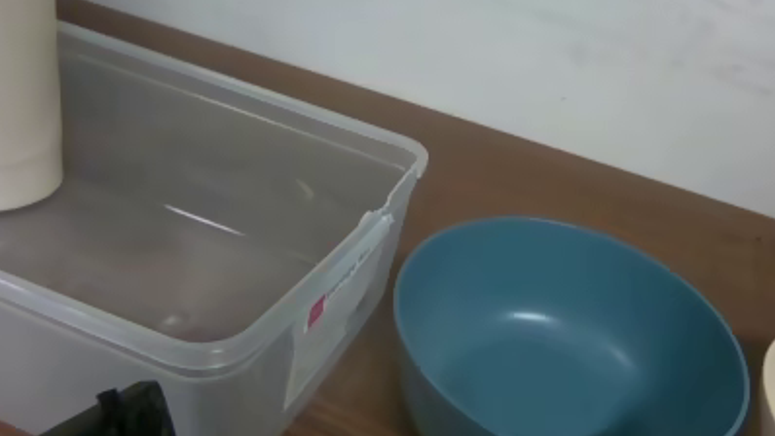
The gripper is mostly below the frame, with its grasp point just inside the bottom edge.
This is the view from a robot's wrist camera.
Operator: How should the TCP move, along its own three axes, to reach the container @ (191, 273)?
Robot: left by 6.5 in / down by 5.0 in / forward by 9.3 in
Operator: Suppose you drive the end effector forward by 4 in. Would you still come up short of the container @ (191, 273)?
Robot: yes
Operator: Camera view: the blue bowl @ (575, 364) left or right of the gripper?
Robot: right
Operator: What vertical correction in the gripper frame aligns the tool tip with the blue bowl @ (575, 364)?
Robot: down by 6.8 in
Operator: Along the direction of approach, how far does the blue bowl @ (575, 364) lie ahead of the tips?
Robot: 8.4 in
